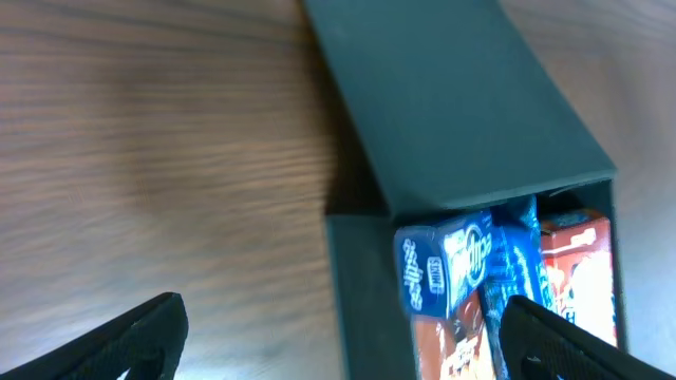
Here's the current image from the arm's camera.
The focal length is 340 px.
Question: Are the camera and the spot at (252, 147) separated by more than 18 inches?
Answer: No

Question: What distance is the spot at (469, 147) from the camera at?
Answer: Its depth is about 20.3 centimeters.

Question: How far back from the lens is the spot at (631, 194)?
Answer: Roughly 41.7 centimeters.

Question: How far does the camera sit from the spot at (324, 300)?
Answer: Approximately 23.1 centimeters.

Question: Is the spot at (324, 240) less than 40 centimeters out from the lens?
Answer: Yes

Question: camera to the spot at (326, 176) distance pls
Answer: 23.4 centimeters.

